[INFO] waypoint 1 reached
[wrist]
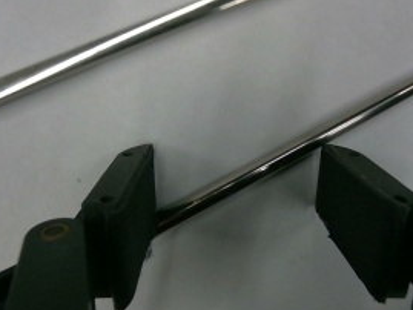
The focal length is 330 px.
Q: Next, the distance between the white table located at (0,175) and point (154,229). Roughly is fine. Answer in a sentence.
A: The white table located at (0,175) and point (154,229) sit about 5 centimeters from each other.
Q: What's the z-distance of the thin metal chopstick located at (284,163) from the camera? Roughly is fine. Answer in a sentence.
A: In this image, the depth of the thin metal chopstick located at (284,163) is roughly 11 centimeters.
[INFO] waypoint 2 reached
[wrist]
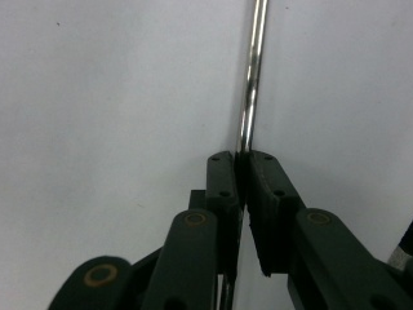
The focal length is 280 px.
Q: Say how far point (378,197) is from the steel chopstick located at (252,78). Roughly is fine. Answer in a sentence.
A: The direct distance between point (378,197) and the steel chopstick located at (252,78) works out to 7 centimeters.
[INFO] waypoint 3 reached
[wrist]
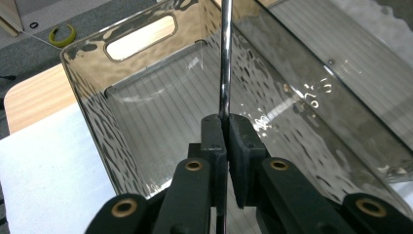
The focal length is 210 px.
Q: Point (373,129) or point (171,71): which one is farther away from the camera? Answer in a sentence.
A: Comparing point (171,71) and point (373,129), the more distant object is point (171,71).
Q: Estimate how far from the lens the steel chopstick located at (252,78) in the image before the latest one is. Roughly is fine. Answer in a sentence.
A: Seen from the camera, the steel chopstick located at (252,78) in the image before the latest one lies at a depth of 10 centimeters.
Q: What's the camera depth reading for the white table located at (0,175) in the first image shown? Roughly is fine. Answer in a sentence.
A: Along the camera's viewing axis, the white table located at (0,175) in the first image shown is 11 centimeters out.
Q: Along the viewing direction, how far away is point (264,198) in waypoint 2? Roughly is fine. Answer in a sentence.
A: Point (264,198) in waypoint 2 appears at a camera distance of 7 centimeters.
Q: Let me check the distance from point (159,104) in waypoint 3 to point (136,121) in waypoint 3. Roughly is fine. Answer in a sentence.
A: Measured in 3D, the distance from point (159,104) in waypoint 3 to point (136,121) in waypoint 3 is 3 centimeters.
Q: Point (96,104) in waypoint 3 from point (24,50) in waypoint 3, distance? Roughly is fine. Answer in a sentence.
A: Going straight from point (96,104) in waypoint 3 to point (24,50) in waypoint 3 covers 140 centimeters.
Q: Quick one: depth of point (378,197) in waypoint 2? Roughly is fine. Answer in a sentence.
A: Point (378,197) in waypoint 2 lies at roughly 11 centimeters from the camera.
